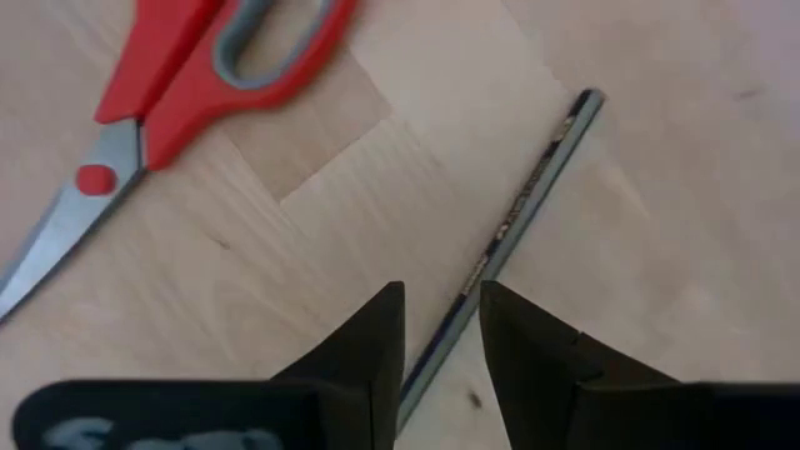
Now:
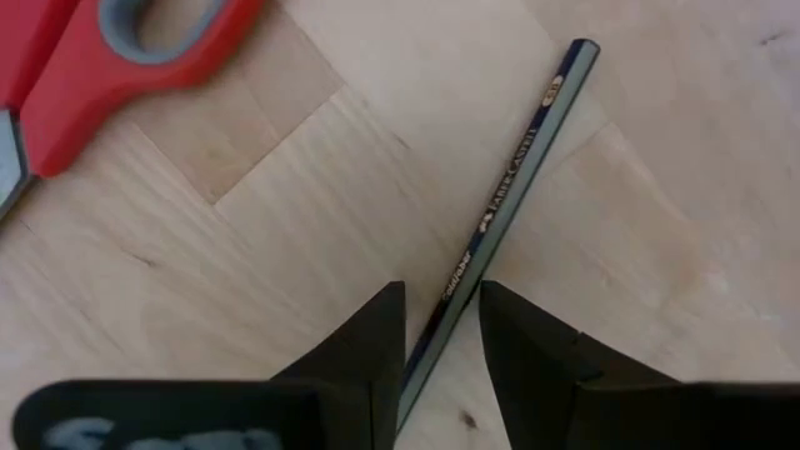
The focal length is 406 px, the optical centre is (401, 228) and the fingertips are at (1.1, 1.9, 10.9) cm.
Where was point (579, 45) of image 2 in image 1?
[586, 94]
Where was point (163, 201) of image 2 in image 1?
[240, 197]
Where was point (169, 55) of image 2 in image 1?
[258, 83]
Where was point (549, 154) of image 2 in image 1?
[558, 179]
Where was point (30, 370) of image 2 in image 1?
[121, 328]
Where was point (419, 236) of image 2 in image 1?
[445, 241]
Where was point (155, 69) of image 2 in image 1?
[246, 93]
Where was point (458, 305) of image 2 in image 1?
[475, 298]
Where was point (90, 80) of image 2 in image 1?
[199, 99]
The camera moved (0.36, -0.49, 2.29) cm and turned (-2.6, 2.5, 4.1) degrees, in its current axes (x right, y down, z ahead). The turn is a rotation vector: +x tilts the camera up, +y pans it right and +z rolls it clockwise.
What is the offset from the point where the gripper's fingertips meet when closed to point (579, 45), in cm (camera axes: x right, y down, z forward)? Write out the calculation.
In image 1: (586, 94)
Lens distortion: small
With the camera's turn undone = (586, 94) rotated by (2.6, -2.5, -4.1) degrees = (557, 64)
Disparity in x = 557 - 579 = -22 px
Pixels from centre = 557 - 401 = 156 px
Depth = (focal length * move right - pixels from centre * move ahead) / disparity = (406 * 0.36 - 156 * 2.29) / (-22) = (146.16 - 357.24) / (-22) = -211.08 / (-22) = 9.6 cm
Right of the camera = (x - centre x) * depth / focal length = (579 - 401) * 9.6 / 406 = 4.2 cm
Down from the camera = (y - centre y) * depth / focal length = (45 - 228) * 9.6 / 406 = -4.3 cm
From the fingertips = (right, down, depth) - fingertips = (4.2, -4.3, 9.6) - (1.1, 1.9, 10.9) = (3.1, -6.2, -1.3) cm
Would closing now pinch that exact spot? no
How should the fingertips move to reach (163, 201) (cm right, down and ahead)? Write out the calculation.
In image 1: (240, 197)
Lens distortion: small
With the camera's turn undone = (240, 197) rotated by (2.6, -2.5, -4.1) degrees = (216, 190)
Disparity in x = 216 - 163 = 53 px
Pixels from centre = 216 - 401 = -185 px
Depth = (focal length * move right - pixels from centre * move ahead) / disparity = (406 * 0.36 - (-185) * 2.29) / 53 = (146.16 - (-423.65)) / 53 = 569.81 / 53 = 10.8 cm
Right of the camera = (x - centre x) * depth / focal length = (163 - 401) * 10.8 / 406 = -6.3 cm
Down from the camera = (y - centre y) * depth / focal length = (201 - 228) * 10.8 / 406 = -0.7 cm
From the fingertips = (right, down, depth) - fingertips = (-6.3, -0.7, 10.8) - (1.1, 1.9, 10.9) = (-7.4, -2.6, -0.1) cm
Would closing now pinch that exact spot? no
